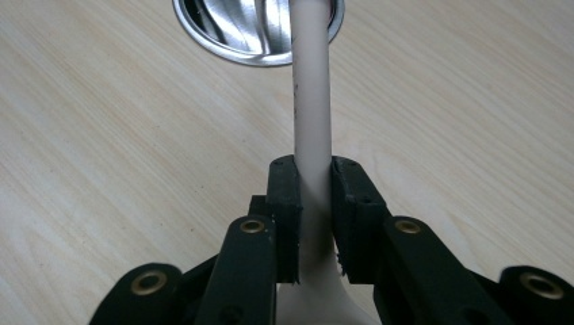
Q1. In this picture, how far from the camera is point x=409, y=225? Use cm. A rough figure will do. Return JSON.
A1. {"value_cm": 7}

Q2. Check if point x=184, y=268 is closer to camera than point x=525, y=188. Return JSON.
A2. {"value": true}

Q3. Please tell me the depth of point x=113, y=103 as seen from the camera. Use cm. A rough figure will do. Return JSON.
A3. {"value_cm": 21}

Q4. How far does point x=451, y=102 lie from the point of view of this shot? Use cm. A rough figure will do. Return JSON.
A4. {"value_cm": 25}

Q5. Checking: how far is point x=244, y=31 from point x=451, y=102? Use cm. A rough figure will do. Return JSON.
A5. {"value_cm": 18}

